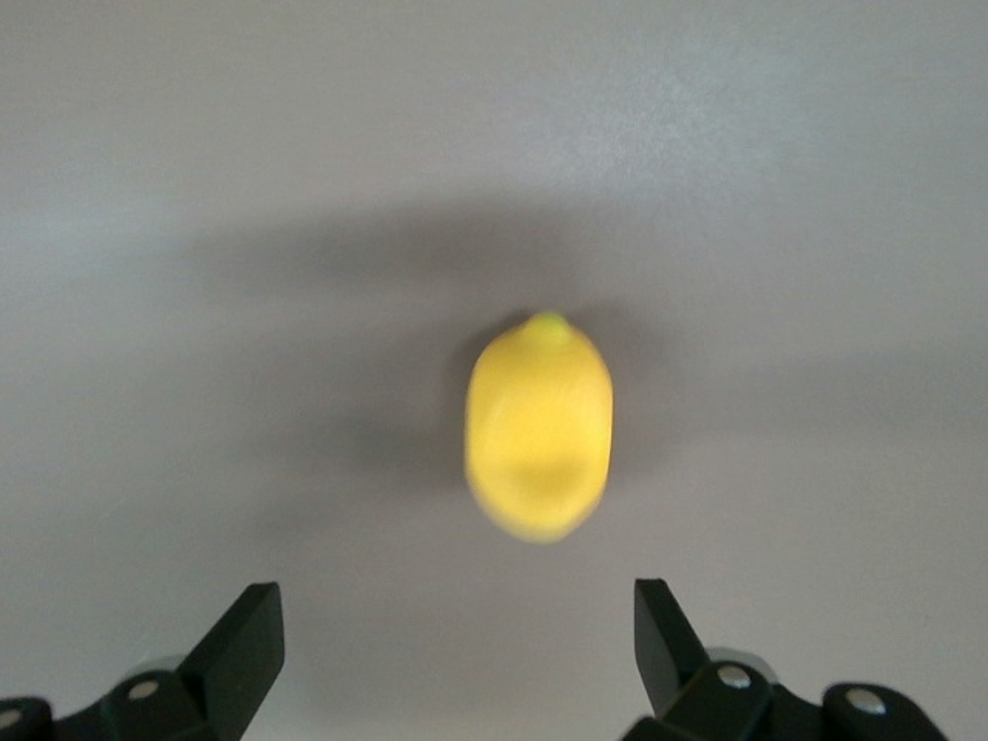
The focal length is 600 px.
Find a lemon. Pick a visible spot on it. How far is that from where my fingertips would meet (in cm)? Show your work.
Where the fingertips would meet: at (458, 590), depth ~ 16.4 cm
Lemon: at (541, 397), depth ~ 21.7 cm
Ahead = object depth - fingertip depth = 21.7 - 16.4 = 5.3 cm
Right of the fingertips ~ 2.6 cm
Down from the fingertips ~ -5.1 cm
Distance = sqrt(ahead**2 + right**2 + down**2) = sqrt(5.3**2 + 2.6**2 + (-5.1)**2) = 7.8 cm
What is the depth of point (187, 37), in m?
0.24
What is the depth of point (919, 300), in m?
0.25
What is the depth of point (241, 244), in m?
0.26
